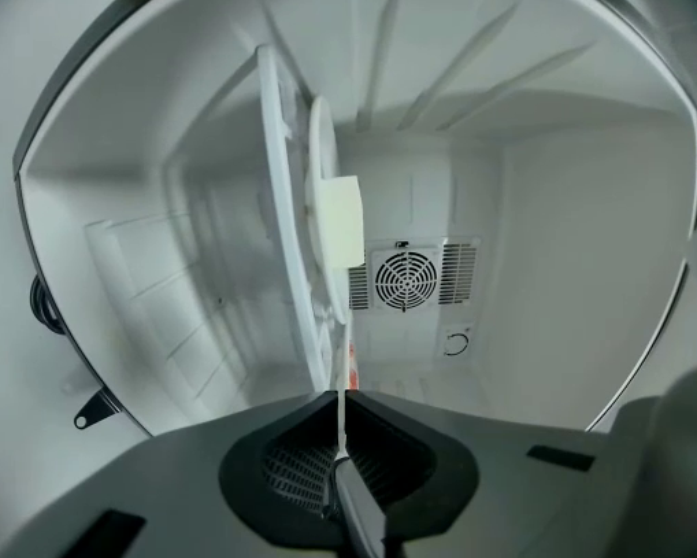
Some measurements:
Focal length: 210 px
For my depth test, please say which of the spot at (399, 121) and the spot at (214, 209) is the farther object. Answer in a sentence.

The spot at (214, 209) is deeper.

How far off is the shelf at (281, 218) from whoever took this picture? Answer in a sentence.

The shelf at (281, 218) sits about 8.0 centimetres away.

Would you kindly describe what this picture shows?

A dark gripper reaches into a white, fridge-like compartment with a vented back wall, where a pale yellow block sits on a round white plate beside a white shelf.

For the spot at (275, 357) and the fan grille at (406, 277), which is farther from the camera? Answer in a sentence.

The spot at (275, 357) is further.

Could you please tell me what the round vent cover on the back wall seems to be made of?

White plastic

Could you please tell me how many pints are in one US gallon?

There are eight pints in one US gallon.

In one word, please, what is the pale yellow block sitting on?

Plate

